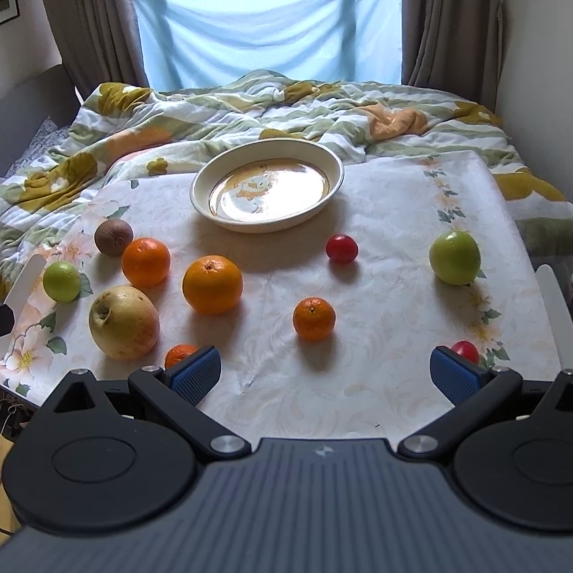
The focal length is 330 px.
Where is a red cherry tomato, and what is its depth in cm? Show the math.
Location: (342, 248)
Edge pixels: (327, 256), (356, 242)
Apparent size = √((356 − 327)² + (256 − 242)²) = 32 px
Real size ≈ 3.2 cm
Distance from the camera = focal length × real size ÷ apparent size = 330 × 3.2 ÷ 32 = 33.0 cm
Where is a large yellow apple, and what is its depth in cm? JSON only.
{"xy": [123, 321], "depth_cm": 24.3}
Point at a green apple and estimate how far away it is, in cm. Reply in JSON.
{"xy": [61, 280], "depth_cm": 29.5}
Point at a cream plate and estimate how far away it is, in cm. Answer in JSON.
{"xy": [336, 174], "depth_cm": 41.1}
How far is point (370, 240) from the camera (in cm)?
36.4
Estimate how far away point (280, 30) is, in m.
1.23
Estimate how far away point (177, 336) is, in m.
0.29
